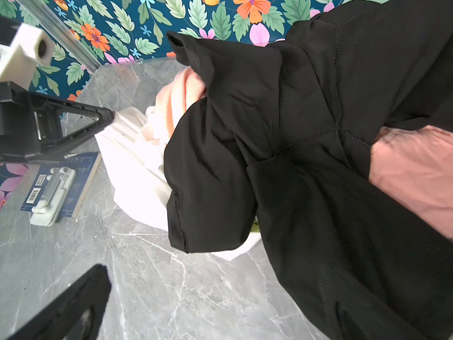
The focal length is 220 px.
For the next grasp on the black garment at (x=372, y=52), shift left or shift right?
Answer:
right
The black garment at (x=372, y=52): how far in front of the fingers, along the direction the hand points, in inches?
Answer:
7.0
